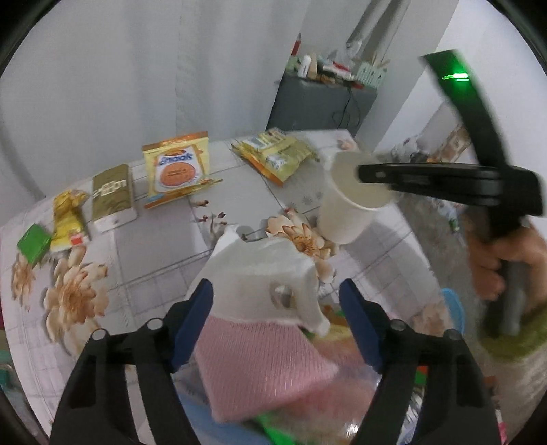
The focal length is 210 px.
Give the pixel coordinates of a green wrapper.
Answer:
(34, 241)

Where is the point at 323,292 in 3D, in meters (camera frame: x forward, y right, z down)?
(0.196, 0.049, 0.059)

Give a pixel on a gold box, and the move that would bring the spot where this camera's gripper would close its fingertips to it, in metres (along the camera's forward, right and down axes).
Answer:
(111, 195), offset (0.036, -0.165, -0.071)

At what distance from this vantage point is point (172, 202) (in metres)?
0.208

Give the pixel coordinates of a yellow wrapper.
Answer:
(68, 219)

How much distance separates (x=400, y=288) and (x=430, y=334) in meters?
0.084

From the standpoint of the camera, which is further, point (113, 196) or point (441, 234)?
point (441, 234)

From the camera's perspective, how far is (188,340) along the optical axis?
2.90 inches

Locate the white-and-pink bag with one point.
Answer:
(260, 308)

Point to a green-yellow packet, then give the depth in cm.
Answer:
(276, 154), 24.2 cm

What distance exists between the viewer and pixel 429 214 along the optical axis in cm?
108.3

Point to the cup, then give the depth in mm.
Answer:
[345, 209], 175 mm

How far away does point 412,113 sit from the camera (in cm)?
97.1

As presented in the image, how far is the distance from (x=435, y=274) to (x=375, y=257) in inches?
38.91

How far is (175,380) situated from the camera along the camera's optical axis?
0.127m

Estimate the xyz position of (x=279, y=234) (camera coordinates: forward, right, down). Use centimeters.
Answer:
(21.8, 0.6, 0.3)

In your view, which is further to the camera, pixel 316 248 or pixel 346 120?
pixel 346 120

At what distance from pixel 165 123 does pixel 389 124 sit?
3.909ft

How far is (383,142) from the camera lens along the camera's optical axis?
115.3cm

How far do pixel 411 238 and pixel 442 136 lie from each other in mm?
1525

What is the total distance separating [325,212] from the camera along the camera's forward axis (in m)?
0.204

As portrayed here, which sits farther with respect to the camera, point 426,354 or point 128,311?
point 128,311

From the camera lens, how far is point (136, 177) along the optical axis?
8.41 inches
